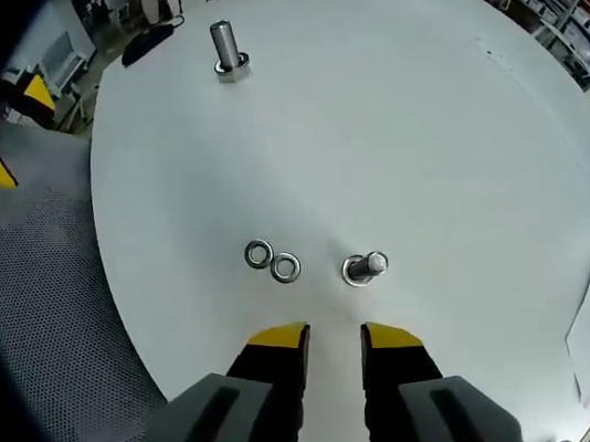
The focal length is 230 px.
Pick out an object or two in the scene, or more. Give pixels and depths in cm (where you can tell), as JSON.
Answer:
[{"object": "upright stud", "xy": [366, 267]}, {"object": "desk", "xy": [420, 125], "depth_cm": 17.1}]

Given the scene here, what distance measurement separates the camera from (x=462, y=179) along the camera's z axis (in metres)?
0.153

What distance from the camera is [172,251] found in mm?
161

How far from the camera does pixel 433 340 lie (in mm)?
124

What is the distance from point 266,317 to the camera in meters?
0.142

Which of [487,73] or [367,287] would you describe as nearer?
[367,287]

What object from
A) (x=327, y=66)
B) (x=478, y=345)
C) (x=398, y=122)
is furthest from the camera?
(x=327, y=66)

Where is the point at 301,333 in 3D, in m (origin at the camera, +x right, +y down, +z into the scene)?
(0.002, 0.048, 0.092)

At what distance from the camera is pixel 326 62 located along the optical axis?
203 millimetres

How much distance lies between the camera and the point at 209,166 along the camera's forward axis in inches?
6.98

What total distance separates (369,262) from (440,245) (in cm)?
9.2

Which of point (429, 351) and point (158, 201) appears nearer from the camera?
point (429, 351)

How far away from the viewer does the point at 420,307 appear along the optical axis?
13.2 centimetres

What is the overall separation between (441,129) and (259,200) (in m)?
0.169

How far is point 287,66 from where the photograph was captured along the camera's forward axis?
0.205m

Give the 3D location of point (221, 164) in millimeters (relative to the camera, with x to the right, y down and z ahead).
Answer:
(-59, -45, 177)

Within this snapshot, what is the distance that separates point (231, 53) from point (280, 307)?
0.224 metres

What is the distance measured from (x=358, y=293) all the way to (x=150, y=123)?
0.261 metres
